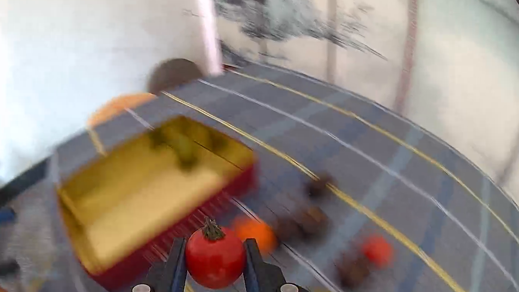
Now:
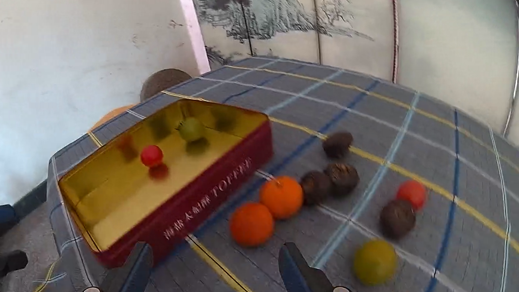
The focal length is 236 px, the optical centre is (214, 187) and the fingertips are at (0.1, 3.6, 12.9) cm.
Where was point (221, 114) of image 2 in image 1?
[216, 135]
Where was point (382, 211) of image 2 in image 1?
[340, 261]
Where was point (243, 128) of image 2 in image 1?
[233, 155]
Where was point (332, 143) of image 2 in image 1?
[314, 182]
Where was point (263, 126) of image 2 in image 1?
[249, 161]
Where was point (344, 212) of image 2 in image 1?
[307, 255]
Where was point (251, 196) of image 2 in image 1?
[227, 227]
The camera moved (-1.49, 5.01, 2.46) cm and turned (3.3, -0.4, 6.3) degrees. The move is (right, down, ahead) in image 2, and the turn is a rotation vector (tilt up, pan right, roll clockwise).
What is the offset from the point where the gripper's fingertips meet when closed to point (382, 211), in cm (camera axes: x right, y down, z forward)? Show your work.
In image 1: (340, 261)
Lens distortion: too large to triangulate
Depth by eye ≈ 17.4 cm
Right of the camera ≈ 15.1 cm
Down from the camera ≈ 2.2 cm
From the fingertips = (right, down, depth) − fingertips = (15.1, 2.2, 17.4) − (0.1, 3.6, 12.9) = (15.0, -1.4, 4.5) cm
Would the fingertips close on that exact spot? no
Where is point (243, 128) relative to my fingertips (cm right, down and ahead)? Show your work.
In image 1: (233, 155)
Lens distortion: small
Without the rotation = (233, 155) rotated by (-3.3, 0.4, -6.3) degrees = (232, 167)
Disparity in y = 167 − 128 = 39 px
Pixels from centre = 167 − 187 = -20 px
Depth = (focal length × move down − pixels from centre × move ahead) ÷ disparity = (236 × 5.01 − (-20) × 2.46) ÷ 39 = (1182.36 − (-49.2)) ÷ 39 = 1231.56 ÷ 39 = 31.6 cm
Right of the camera = (x − centre x) × depth ÷ focal length = (243 − 214) × 31.6 ÷ 236 = 3.9 cm
Down from the camera = (y − centre y) × depth ÷ focal length = (128 − 187) × 31.6 ÷ 236 = -7.9 cm
From the fingertips = (right, down, depth) − fingertips = (3.9, -7.9, 31.6) − (0.1, 3.6, 12.9) = (3.8, -11.5, 18.7) cm
Would the fingertips close on that exact spot? no
